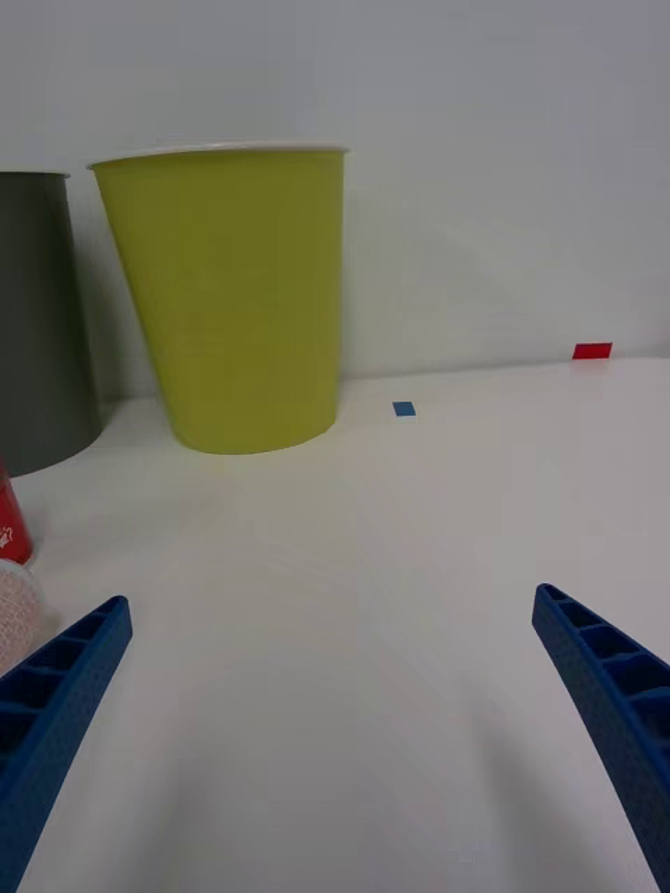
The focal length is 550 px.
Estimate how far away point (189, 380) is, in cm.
44.1
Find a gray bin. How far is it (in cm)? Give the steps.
Position in the image: (48, 398)
Opposite edges: (50, 173), (50, 463)
Span in the image = 463 - 173 = 290 px
Physical span ≈ 23.1 cm
Depth = focal length · physical span / span in the image = 550 · 23.1 / 290 = 43.8 cm
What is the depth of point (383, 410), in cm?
53.4
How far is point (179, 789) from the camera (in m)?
0.202
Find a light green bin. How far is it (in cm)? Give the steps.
Position in the image: (236, 283)
Opposite edges: (217, 145), (217, 452)
Span in the image = 452 - 145 = 307 px
Physical span ≈ 23.1 cm
Depth = focal length · physical span / span in the image = 550 · 23.1 / 307 = 41.4 cm
